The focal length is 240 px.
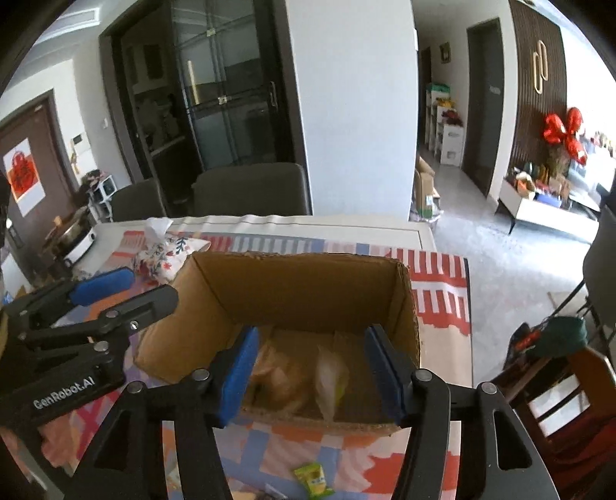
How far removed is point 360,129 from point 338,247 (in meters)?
0.893

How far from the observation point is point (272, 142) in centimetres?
127.7

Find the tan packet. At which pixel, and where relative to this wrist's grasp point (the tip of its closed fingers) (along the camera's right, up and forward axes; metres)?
(277, 373), offset (-0.043, -0.098, 0.142)

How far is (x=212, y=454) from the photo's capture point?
43 mm

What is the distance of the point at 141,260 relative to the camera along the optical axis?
17.01 inches

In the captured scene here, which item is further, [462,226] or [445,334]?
[462,226]

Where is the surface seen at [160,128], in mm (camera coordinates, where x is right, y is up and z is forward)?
(-1799, 1628, 2059)

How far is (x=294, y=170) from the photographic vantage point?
579 mm

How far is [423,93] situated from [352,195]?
3488 mm

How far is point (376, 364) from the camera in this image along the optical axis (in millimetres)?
97

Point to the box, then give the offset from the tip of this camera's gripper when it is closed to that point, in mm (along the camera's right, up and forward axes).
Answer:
(300,285), offset (-12, 15, 123)

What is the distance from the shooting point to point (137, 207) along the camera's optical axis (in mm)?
782

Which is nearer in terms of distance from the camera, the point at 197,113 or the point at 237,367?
the point at 237,367

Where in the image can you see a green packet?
(314, 477)

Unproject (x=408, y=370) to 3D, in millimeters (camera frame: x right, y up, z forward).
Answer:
(38, -41, 80)

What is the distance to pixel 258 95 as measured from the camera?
42.30 inches

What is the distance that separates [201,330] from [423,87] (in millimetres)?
4726

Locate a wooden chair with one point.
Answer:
(570, 385)

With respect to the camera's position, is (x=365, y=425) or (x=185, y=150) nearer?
(x=365, y=425)

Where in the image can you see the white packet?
(329, 379)

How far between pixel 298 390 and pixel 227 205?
1.818 ft

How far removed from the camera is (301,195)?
1.949ft
